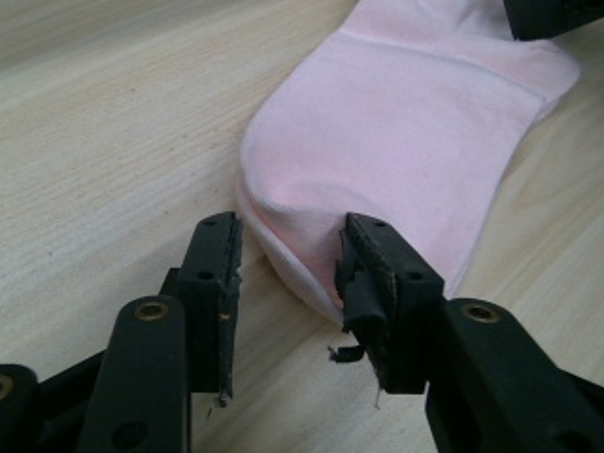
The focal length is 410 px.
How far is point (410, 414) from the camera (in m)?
0.114
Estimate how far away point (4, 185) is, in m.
0.119
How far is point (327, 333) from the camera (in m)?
0.118
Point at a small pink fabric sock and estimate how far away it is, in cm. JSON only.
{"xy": [389, 127], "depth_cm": 14.5}
